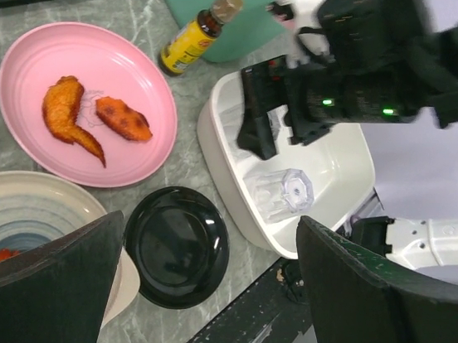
After a left-right mirror of this image, would the orange nugget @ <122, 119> sit in the right or left half?
(1) right (2) left
Answer:
1
To describe the orange nugget compared to the black plate @ <176, 238> in real life, which word is inaccurate, smaller or bigger?
(1) bigger (2) smaller
Answer:
1
To describe the orange nugget compared to the black plate @ <176, 238> in real life, which word is accurate, bigger or smaller?
(1) bigger (2) smaller
Answer:
2
Of the yellow-labelled bottle @ <202, 31> or the orange nugget, which one would someone be wrong to call the one on the left in this photo?
(1) the yellow-labelled bottle (2) the orange nugget
Answer:
1
Using top-left origin pixel coordinates, which of the orange nugget or the yellow-labelled bottle @ <202, 31> has the maximum vertical coordinate?
(1) the orange nugget (2) the yellow-labelled bottle
Answer:
1
